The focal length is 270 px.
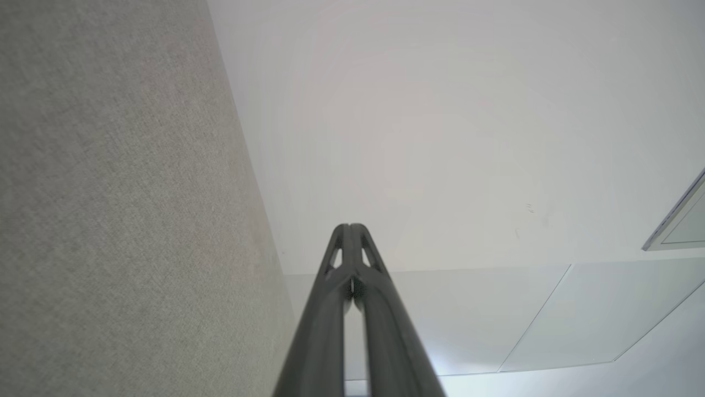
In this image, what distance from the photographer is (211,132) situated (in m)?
0.25

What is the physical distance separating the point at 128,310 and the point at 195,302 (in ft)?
0.21

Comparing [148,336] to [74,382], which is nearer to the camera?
[74,382]

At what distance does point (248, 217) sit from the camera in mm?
335

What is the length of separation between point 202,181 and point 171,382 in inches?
6.12

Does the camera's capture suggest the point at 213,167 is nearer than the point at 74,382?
No

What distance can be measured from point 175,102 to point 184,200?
7.5cm

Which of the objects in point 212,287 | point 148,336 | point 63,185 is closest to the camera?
point 63,185

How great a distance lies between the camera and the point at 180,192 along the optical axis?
0.21 meters

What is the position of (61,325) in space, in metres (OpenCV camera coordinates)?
(-0.139, 0.066, 0.121)

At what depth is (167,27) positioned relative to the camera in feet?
0.65

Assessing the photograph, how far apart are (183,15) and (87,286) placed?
0.21 meters

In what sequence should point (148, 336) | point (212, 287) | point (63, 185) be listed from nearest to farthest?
point (63, 185) → point (148, 336) → point (212, 287)

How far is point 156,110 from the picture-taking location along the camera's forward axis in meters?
0.18

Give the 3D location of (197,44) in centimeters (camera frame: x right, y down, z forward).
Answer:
(-13.6, -12.9, 23.7)

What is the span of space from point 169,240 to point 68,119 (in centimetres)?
9.8

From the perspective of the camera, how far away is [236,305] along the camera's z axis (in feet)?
0.95

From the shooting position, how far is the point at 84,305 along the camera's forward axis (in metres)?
0.13

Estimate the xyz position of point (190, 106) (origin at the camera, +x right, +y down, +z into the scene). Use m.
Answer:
(-0.132, -0.069, 0.222)

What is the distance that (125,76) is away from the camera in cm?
15.9

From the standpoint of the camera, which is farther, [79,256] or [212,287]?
[212,287]

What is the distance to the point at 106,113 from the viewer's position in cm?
14.5
